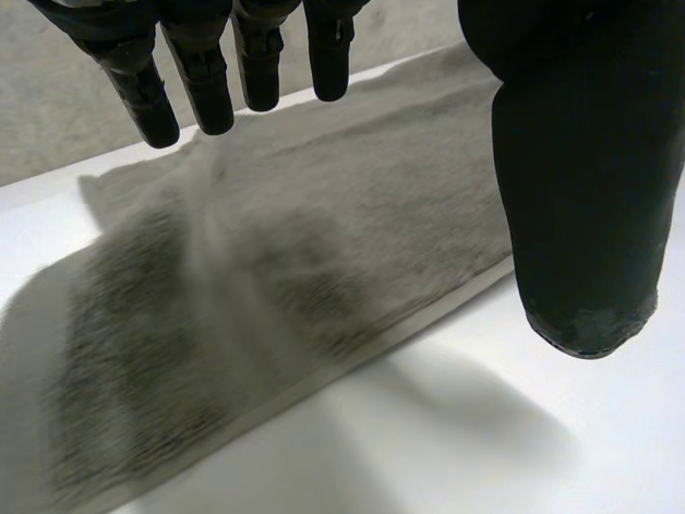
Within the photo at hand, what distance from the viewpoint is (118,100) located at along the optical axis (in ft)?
1.866

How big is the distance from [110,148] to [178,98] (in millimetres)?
115

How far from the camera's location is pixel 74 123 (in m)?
0.554

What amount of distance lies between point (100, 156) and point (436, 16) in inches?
23.40

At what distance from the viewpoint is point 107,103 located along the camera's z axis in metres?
0.563

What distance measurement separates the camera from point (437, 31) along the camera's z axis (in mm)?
760

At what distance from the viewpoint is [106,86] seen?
0.556 meters

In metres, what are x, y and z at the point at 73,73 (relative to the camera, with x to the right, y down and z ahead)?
(-0.336, -0.229, 0.534)

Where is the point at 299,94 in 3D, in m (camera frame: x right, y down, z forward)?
(-0.066, -0.250, 0.660)

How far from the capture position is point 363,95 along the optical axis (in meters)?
0.603

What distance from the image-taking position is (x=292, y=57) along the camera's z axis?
0.657m

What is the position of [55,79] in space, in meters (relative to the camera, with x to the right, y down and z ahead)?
(-0.355, -0.220, 0.528)

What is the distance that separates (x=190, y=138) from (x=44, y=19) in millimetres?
203

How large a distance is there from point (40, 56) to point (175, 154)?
197mm

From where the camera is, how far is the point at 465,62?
0.675m

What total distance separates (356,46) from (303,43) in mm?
94

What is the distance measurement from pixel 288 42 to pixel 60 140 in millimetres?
345

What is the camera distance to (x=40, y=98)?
0.528 metres

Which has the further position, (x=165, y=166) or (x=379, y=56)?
(x=379, y=56)
